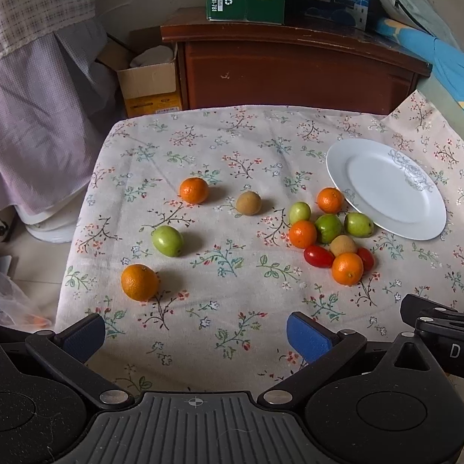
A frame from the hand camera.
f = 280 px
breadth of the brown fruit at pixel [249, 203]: 1 inch
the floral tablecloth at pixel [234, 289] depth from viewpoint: 10 inches
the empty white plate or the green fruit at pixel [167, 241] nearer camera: the green fruit
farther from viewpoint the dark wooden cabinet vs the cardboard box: the cardboard box
